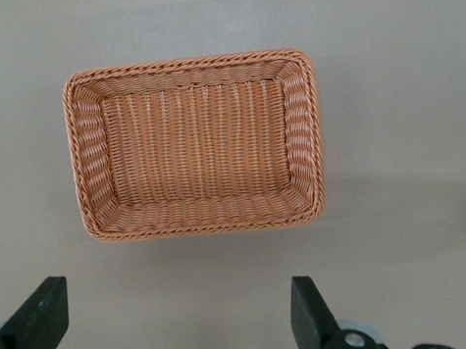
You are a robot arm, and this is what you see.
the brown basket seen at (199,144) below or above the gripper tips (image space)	Above
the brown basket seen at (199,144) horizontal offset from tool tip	Right: 3mm
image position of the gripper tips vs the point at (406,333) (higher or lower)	Higher
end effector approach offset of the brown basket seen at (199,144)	418mm
